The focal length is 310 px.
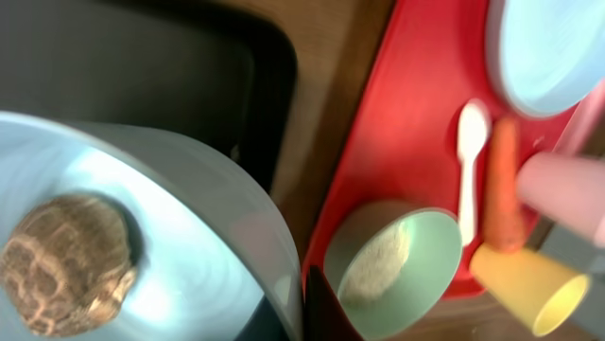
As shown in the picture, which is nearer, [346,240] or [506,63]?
[346,240]

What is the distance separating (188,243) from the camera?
11.0 cm

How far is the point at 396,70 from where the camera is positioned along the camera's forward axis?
21.4 centimetres

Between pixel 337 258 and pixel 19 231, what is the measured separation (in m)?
0.17

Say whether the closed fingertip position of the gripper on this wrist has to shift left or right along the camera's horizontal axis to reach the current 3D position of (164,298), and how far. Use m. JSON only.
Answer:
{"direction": "left", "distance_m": 0.052}

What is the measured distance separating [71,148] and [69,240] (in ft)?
0.10

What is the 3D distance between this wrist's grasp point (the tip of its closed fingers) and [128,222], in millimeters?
65

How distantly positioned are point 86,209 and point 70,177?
0.01 meters

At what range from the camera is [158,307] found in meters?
0.12

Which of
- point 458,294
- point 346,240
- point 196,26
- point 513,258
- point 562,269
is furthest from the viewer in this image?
point 458,294

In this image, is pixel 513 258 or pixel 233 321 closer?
pixel 233 321

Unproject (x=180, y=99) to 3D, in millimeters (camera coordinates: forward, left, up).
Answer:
(166, 67, 39)

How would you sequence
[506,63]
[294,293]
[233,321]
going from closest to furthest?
[294,293] < [233,321] < [506,63]

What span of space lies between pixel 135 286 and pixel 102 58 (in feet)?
0.35

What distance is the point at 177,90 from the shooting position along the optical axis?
16.3cm

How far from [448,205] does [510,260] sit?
9.2cm

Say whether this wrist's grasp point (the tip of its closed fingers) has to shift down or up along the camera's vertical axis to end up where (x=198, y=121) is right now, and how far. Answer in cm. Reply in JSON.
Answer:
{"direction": "up", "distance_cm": 6.2}

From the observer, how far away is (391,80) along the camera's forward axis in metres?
0.22

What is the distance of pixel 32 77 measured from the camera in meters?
0.14

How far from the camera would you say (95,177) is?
4.12 inches

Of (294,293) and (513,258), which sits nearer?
(294,293)

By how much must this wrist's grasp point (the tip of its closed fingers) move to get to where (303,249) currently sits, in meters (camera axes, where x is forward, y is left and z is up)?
(0.149, -0.002, -0.028)

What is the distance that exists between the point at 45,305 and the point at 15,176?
4.1 centimetres

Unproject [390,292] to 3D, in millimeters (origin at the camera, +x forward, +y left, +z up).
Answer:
(273, -78, -108)

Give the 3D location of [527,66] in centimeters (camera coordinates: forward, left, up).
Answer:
(26.3, -19.5, 9.1)

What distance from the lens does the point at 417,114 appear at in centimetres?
23.8

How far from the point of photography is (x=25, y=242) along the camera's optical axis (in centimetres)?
9.5
